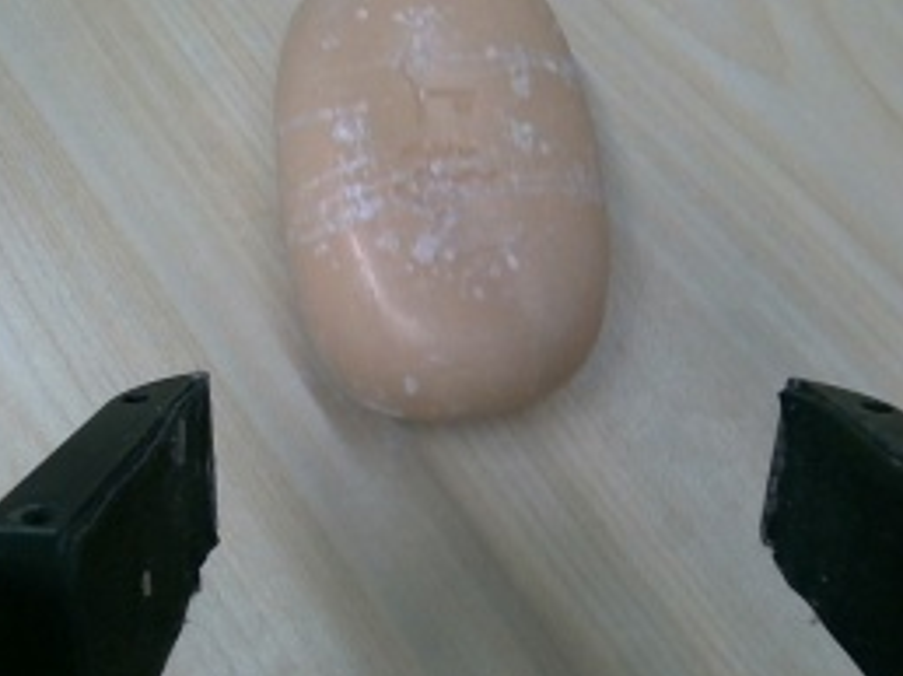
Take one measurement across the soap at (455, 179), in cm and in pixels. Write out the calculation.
Real size ≈ 5.5 cm
Edges: (283, 203), (595, 161)
Size in the image = √((595 - 283)² + (203 - 161)²) = 315 px
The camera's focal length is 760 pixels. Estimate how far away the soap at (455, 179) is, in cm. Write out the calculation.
Distance = focal length × real size / size in the image = 760 × 5.5 / 315 = 13.3 cm
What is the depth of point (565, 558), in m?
0.141
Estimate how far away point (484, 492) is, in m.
0.144
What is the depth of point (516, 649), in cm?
13.8
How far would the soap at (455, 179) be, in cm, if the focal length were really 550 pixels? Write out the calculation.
Distance = focal length × real size / size in the image = 550 × 5.5 / 315 = 9.6 cm
